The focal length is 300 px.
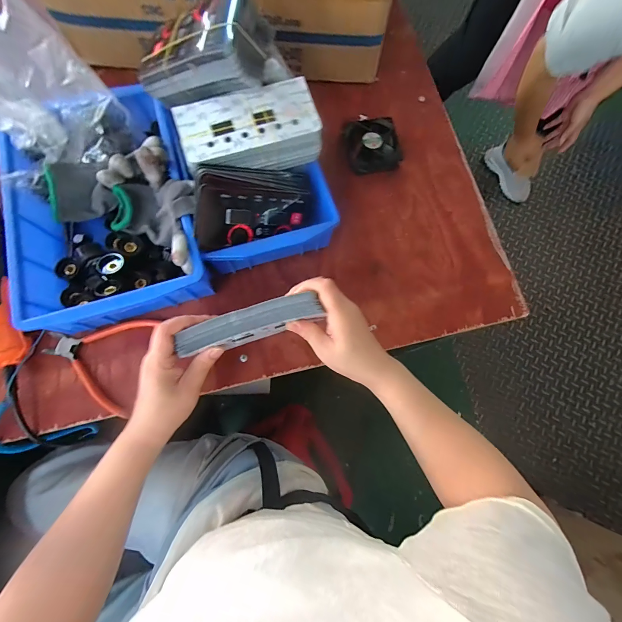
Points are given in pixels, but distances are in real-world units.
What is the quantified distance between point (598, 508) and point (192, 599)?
1387 millimetres

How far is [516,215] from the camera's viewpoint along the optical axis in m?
1.238

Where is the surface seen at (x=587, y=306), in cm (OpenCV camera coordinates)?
(104.2, -1.5, 114.1)

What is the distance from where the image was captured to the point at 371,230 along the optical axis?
1.497 feet

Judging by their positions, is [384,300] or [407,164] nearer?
[384,300]

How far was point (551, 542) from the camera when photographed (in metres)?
0.226

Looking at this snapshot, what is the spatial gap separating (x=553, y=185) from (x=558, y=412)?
91.0cm

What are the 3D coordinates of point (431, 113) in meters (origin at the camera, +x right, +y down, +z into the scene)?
(0.203, -0.331, 0.509)

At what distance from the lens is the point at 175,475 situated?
45.9cm

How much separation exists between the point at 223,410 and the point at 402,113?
0.939 m

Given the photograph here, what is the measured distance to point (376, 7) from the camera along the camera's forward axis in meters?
0.419

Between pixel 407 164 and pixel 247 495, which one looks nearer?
pixel 247 495

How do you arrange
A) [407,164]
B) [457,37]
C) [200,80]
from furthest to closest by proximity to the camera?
[457,37] > [407,164] > [200,80]

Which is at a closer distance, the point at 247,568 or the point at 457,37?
the point at 247,568

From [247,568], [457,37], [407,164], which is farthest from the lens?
[457,37]

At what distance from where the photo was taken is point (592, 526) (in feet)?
2.580

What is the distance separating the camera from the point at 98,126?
1.260 ft

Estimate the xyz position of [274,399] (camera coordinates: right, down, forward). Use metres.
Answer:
(-0.126, 0.309, 1.059)

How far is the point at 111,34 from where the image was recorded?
535 mm

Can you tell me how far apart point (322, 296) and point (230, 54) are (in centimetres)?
25.8

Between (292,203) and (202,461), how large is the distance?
1.328ft

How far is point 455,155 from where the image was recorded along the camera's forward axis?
1.610ft

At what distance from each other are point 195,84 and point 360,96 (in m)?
0.300
